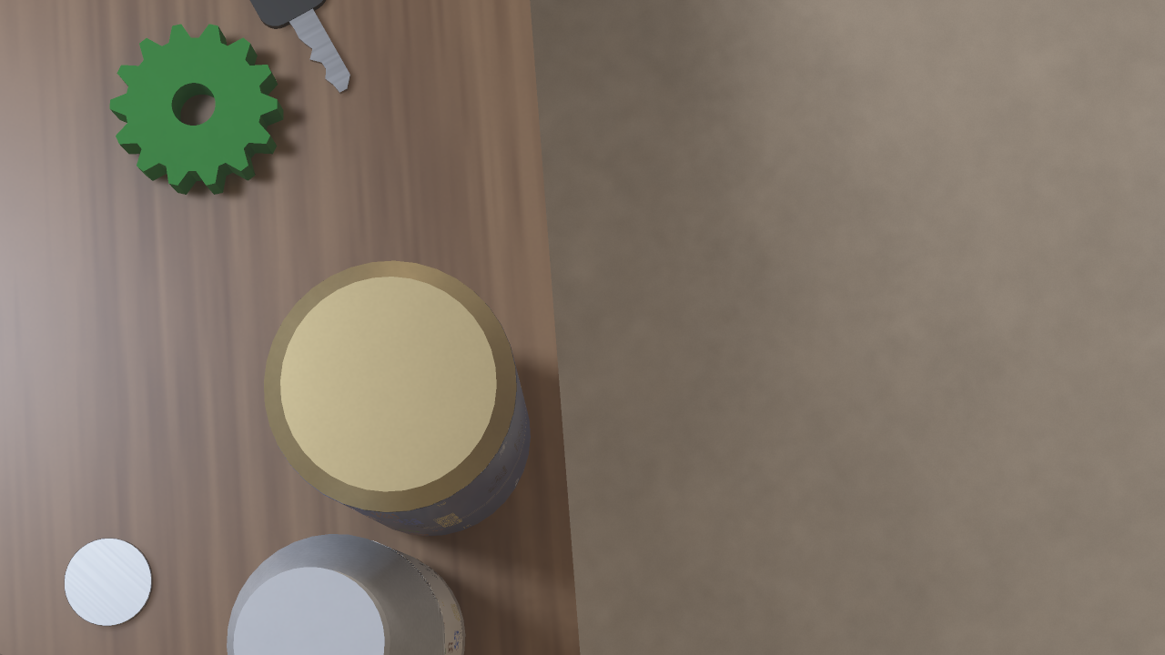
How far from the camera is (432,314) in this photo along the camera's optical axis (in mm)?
472

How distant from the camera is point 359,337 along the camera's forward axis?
1.548 ft

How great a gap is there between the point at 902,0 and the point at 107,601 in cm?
95.8

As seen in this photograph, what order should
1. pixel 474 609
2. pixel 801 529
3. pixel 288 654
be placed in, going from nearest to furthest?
pixel 288 654 < pixel 474 609 < pixel 801 529

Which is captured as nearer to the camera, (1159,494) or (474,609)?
(474,609)

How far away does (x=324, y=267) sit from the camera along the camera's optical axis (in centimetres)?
60.9

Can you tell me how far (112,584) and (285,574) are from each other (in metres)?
0.16

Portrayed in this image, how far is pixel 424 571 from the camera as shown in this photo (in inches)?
20.84

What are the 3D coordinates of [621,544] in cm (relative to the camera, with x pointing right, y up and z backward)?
(2.4, -13.5, -140.4)

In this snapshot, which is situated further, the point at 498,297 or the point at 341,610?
the point at 498,297

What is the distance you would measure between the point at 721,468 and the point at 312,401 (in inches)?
37.56

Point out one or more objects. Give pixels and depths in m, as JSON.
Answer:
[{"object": "coin", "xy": [108, 581], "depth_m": 0.596}, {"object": "can", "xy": [399, 398], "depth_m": 0.470}]

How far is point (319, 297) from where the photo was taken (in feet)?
1.55

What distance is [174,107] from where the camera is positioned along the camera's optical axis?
1.986 ft

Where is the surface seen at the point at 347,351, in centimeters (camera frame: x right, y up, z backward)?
(-4.9, -0.5, -47.1)

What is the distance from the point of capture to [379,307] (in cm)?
47.3

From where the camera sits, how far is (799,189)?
1.43 meters

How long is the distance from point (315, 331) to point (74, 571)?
0.16 metres
